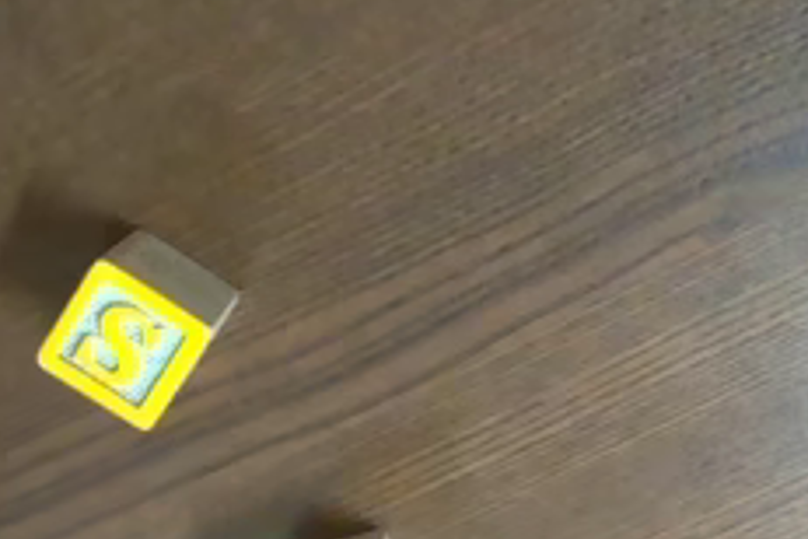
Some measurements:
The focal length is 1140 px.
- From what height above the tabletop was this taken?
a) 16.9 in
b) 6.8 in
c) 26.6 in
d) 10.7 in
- d
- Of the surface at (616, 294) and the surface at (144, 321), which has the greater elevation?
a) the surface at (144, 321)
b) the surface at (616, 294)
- a
